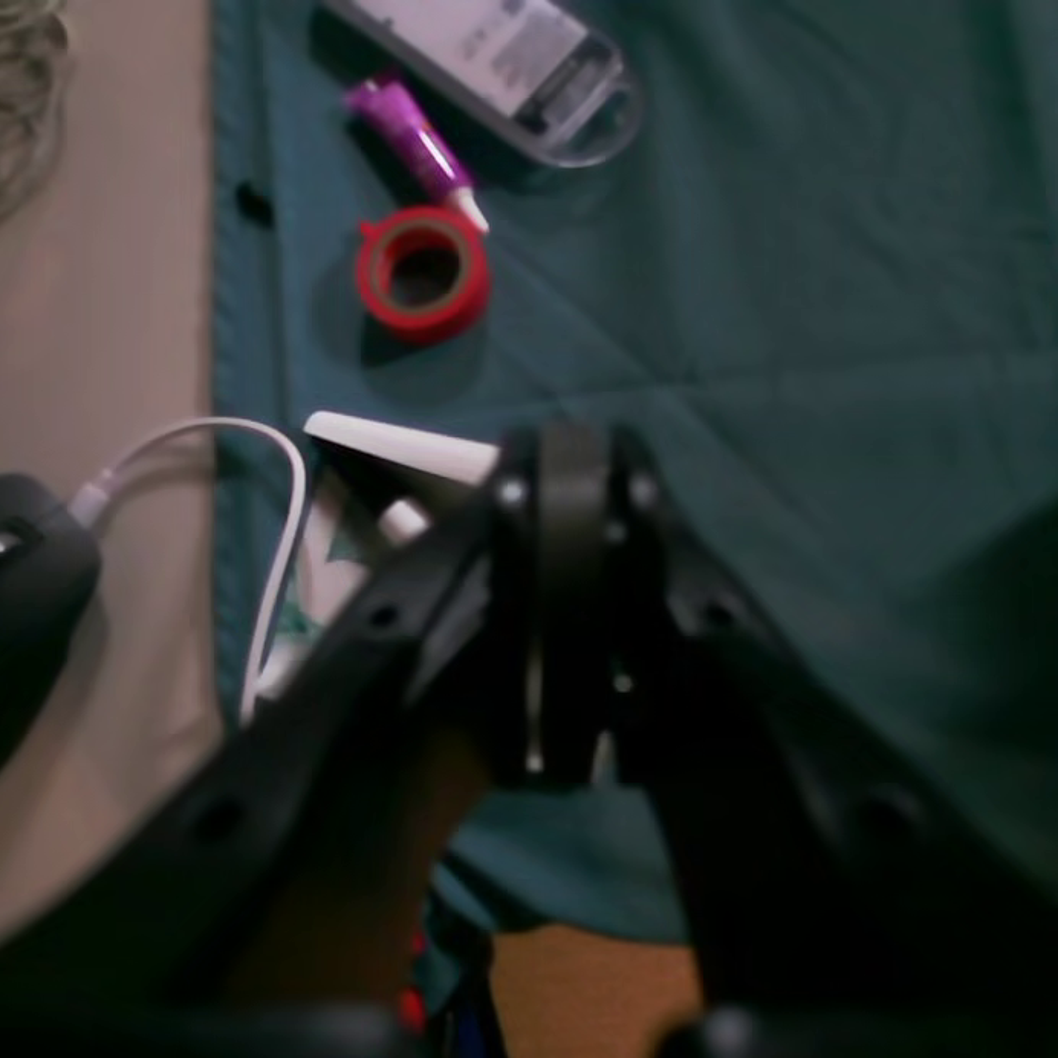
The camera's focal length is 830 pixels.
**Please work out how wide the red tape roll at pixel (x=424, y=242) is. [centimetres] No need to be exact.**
Approximately 5 centimetres.

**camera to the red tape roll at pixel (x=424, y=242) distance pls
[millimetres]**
Roughly 305 millimetres from the viewpoint.

